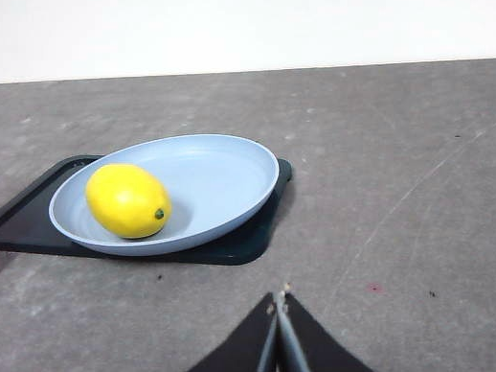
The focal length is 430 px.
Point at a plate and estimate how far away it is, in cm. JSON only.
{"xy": [218, 178], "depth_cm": 42.3}
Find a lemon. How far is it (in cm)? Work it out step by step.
Pixel: (127, 197)
Edge pixels: (97, 169), (158, 230)
Size in pixels = sqrt((158 - 97)^2 + (230 - 169)^2) = 86 px
Physical size: about 6.9 cm
Depth = focal length * physical size / size in pixels = 430 * 6.9 / 86 = 34.5 cm
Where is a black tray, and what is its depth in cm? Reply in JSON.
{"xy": [20, 226], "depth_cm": 40.1}
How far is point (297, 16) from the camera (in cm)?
69.8
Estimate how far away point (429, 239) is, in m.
0.334
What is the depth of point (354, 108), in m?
0.569
